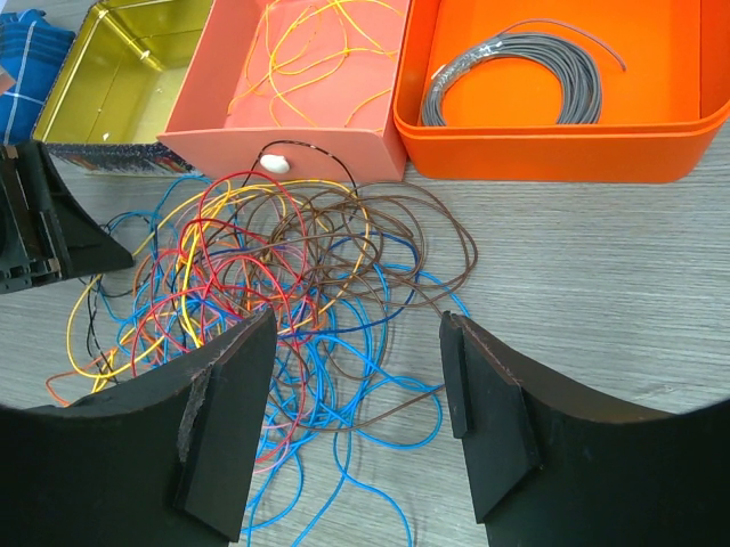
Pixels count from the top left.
Operator: Farther one, pixel (650, 147) or pixel (153, 172)?
Robot: Pixel (153, 172), by depth.
Operator: Give me the range from the camera to pixel (526, 63).
Robot: The camera is 32.9 centimeters from pixel (526, 63).
Operator: What distance separates pixel (590, 410) from the camera?
Robot: Depth: 6.9 centimeters.
Operator: How far does the camera sit from pixel (257, 391)?
Robot: I'd say 12.4 centimeters.
Operator: Which is closer to the camera if you compare pixel (648, 38) and pixel (267, 386)?
Robot: Pixel (267, 386), by the look of it.
